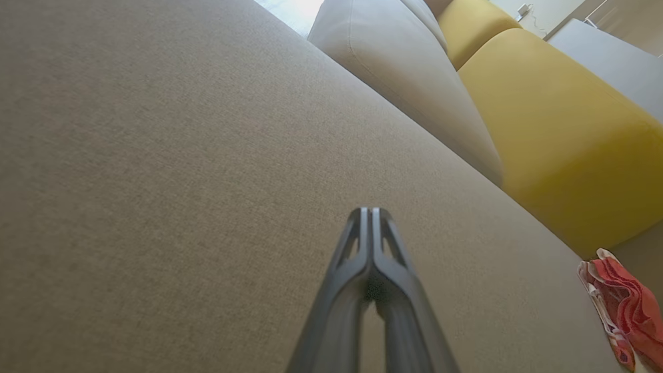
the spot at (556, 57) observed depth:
42.3 inches.
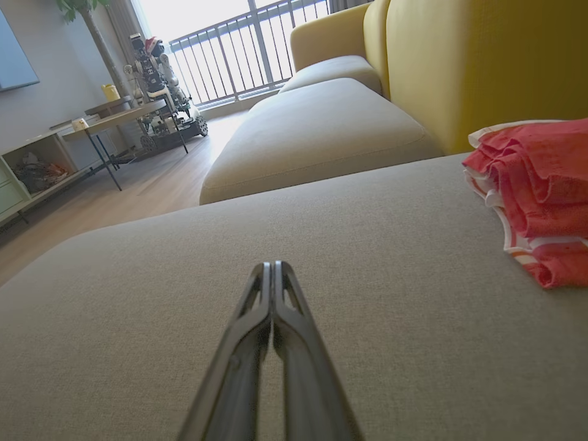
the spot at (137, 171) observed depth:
100.0 inches.
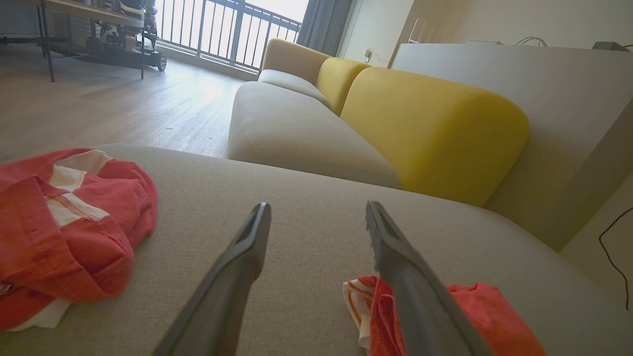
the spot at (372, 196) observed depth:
19.5 inches.
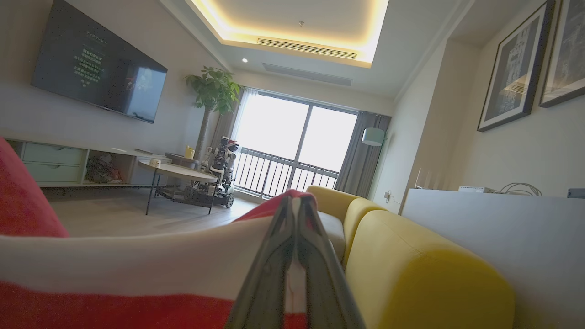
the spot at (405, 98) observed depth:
119.8 inches.
